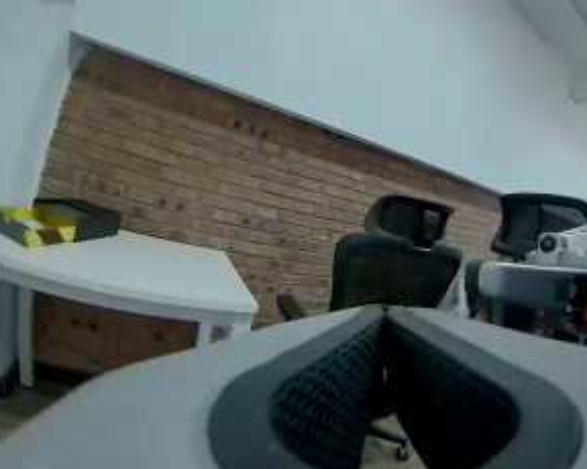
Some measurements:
I need to know which is nearer the camera, point <496, 174> or the white table at <119, 264>. -> the white table at <119, 264>
What is the distance between point <496, 174> and the white table at <119, 264>, measured point to point? Answer in m. -> About 2.23 metres.
Tell me the depth offset from point <577, 302> to point <268, 262>. Answer in m. -> Just about 1.37 metres.
